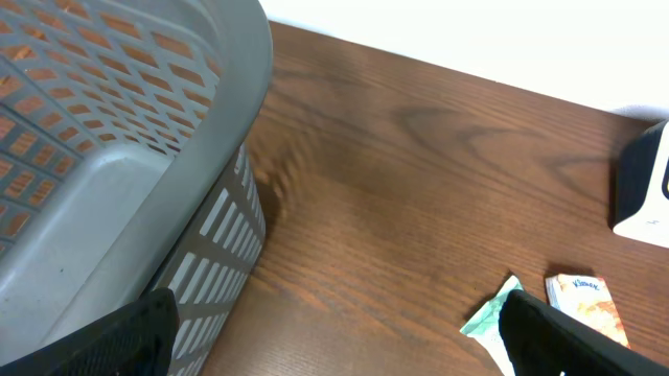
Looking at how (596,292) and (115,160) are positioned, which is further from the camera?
(115,160)

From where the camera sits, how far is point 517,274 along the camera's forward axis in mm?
378

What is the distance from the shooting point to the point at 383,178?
0.416 metres

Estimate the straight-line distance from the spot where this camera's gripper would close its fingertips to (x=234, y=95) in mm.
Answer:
98

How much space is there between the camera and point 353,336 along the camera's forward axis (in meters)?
0.353

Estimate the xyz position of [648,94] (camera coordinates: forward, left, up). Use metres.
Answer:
(0.417, -0.388, 0.117)

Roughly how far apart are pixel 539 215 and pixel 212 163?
0.397 m

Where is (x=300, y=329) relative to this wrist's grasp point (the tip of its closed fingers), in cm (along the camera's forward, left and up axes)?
(26.0, 3.6, -11.4)

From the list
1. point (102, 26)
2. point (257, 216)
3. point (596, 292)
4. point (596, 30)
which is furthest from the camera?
point (596, 30)

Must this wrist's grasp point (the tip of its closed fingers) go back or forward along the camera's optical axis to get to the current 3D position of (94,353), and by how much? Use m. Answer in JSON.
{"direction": "back", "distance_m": 0.028}

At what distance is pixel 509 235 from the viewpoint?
393 millimetres

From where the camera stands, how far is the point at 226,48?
15.1cm

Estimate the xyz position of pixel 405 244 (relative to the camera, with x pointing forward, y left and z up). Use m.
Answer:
(0.388, -0.079, -0.064)

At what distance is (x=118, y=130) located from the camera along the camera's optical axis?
373mm

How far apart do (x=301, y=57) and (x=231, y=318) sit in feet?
1.150

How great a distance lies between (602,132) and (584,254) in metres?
0.174

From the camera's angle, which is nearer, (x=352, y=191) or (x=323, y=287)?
(x=323, y=287)

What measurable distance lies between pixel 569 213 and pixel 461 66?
23.7 cm

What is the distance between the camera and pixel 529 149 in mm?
433

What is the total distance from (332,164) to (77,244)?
0.302 metres

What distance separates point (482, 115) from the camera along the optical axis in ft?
1.477

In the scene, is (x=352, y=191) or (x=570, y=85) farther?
(x=570, y=85)

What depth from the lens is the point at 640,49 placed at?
1.214ft

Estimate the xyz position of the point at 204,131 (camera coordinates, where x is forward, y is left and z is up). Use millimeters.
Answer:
(140, 55, 24)

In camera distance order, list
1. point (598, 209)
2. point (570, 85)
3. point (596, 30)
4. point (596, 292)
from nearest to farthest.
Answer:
point (596, 292) → point (596, 30) → point (598, 209) → point (570, 85)

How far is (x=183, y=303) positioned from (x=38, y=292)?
278 mm

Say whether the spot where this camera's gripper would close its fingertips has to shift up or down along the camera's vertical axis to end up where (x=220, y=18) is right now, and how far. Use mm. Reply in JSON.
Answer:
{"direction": "up", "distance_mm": 112}
